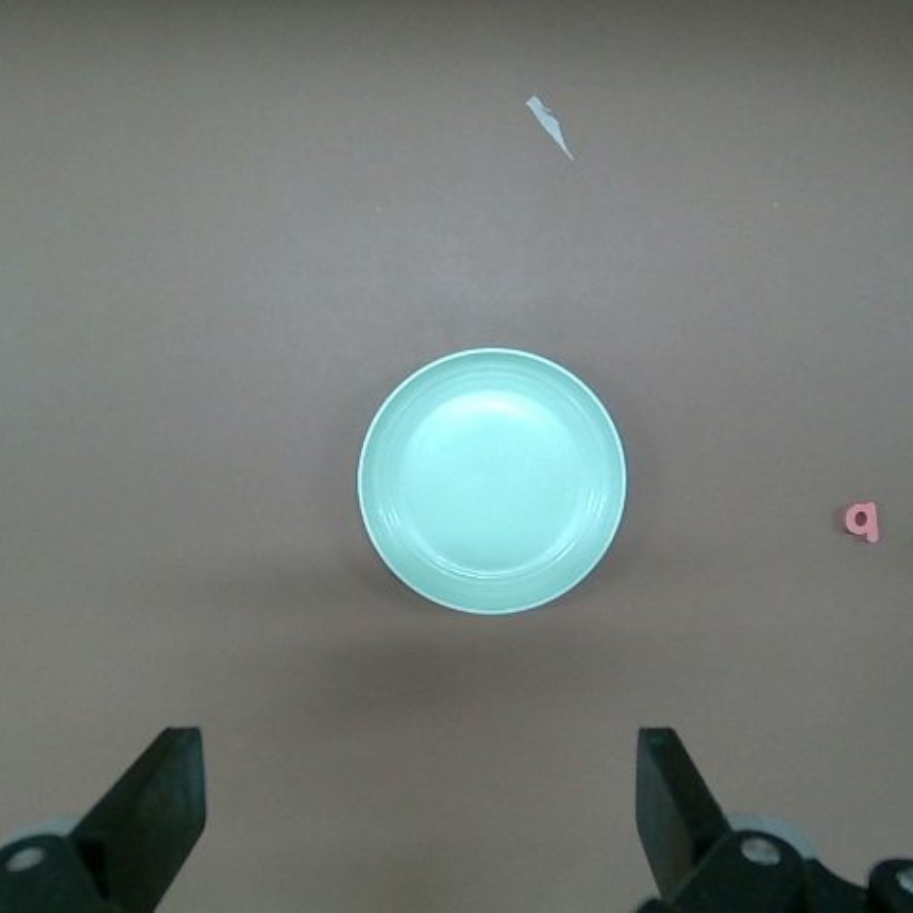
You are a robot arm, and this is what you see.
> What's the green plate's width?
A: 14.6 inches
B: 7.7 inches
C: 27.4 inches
B
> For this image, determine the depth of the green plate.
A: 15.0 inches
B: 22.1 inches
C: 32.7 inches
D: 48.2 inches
B
